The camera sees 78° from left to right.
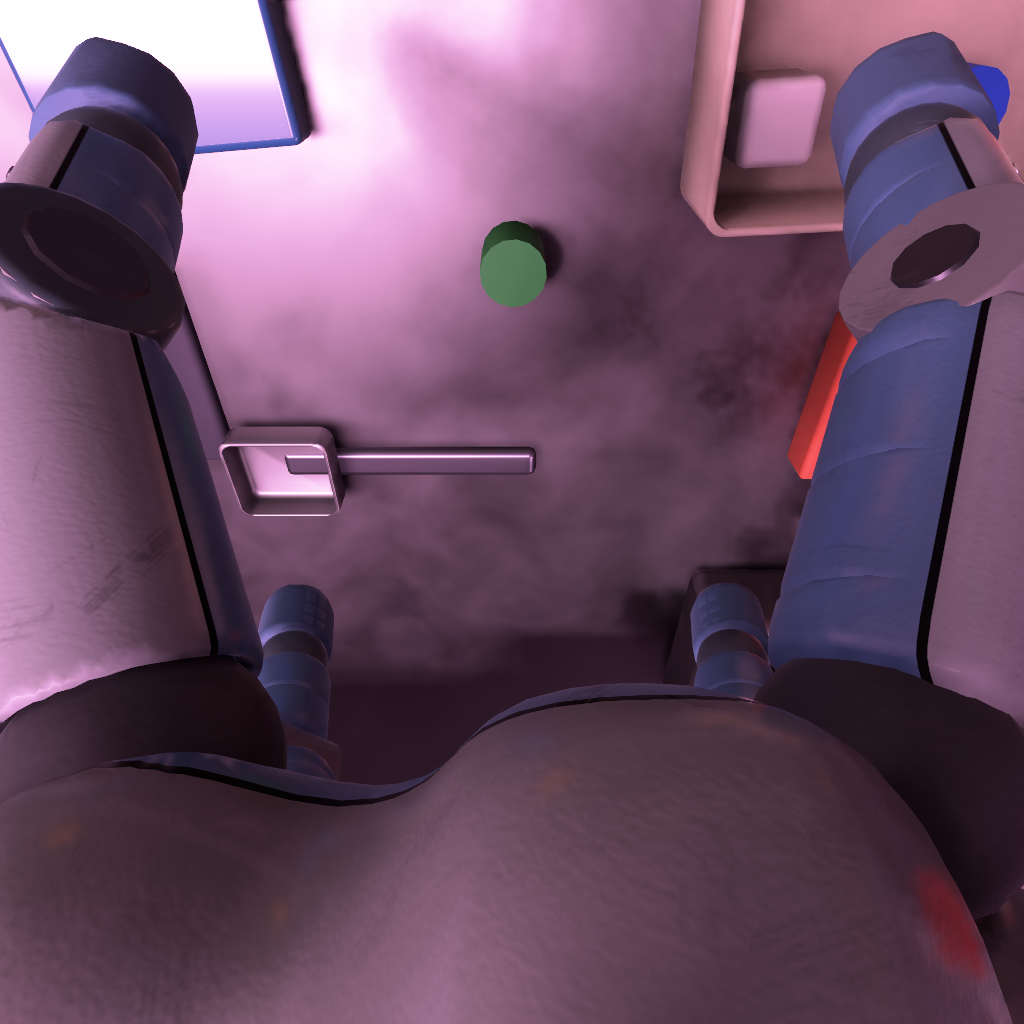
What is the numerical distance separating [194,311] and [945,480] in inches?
11.71

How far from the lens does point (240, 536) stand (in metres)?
0.364

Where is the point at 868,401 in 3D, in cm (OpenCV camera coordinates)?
(3.6, -1.1, 6.4)

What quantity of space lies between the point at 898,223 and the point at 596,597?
33.5cm

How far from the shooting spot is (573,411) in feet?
1.018

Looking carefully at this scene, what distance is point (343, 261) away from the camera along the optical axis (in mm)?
263

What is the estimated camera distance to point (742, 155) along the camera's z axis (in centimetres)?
21.2

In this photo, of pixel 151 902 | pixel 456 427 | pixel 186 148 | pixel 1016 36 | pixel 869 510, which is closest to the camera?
pixel 151 902

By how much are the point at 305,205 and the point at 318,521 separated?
6.66 inches

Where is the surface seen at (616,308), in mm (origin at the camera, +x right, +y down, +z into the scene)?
(46, -90, 276)

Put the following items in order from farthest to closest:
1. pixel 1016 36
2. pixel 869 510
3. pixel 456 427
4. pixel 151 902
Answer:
1. pixel 456 427
2. pixel 1016 36
3. pixel 869 510
4. pixel 151 902

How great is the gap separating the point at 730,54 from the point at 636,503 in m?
0.211

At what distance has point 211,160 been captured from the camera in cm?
23.8

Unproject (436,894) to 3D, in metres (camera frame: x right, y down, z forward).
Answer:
(-0.004, 0.019, 0.031)

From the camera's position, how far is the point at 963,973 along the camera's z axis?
0.030m

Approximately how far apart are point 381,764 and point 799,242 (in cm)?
48.7

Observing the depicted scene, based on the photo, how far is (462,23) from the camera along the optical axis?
212 mm

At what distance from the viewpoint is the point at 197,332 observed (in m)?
0.283

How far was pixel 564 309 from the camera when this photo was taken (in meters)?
0.277

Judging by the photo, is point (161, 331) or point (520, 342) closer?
point (161, 331)

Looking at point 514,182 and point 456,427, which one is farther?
point 456,427

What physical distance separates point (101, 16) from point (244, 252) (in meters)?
0.082
